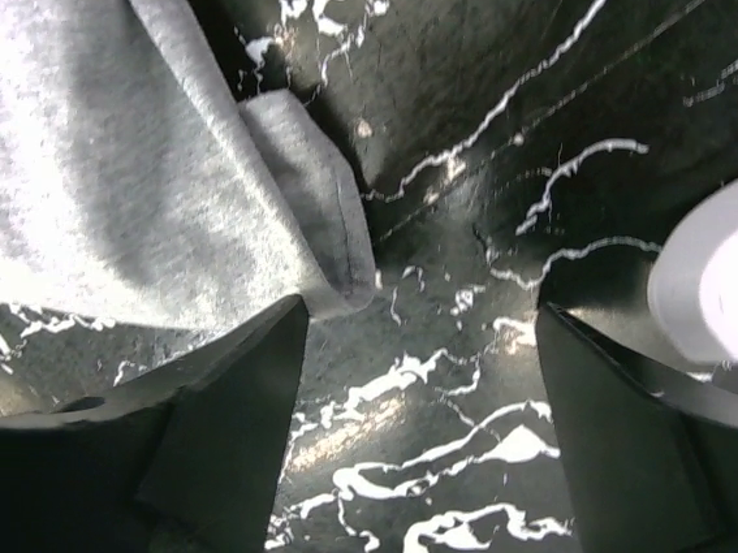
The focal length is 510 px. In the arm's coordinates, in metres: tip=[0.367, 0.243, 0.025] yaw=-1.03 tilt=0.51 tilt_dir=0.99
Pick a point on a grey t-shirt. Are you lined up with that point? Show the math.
Grey t-shirt: at (163, 204)
Spot straight below the gripper: (427, 289)
Error right in the picture ≈ -0.072 m
Error up in the picture ≈ 0.032 m
Picture right, in the arm's axes = (cos(yaw), sin(yaw)) = (cos(-1.03), sin(-1.03)) = (0.515, -0.857)
Picture up, in the arm's axes = (-sin(yaw), cos(yaw)) = (0.857, 0.515)
Move = error right × picture right + error up × picture up = -0.072 × (0.515, -0.857) + 0.032 × (0.857, 0.515) = (-0.010, 0.078) m
Target = tip + move = (0.367, 0.243) + (-0.010, 0.078) = (0.357, 0.321) m
Length of the move = √((-0.010)² + 0.078²) = 0.079 m
Lined up (within 0.02 m)? 0.079 ≥ 0.02, so no
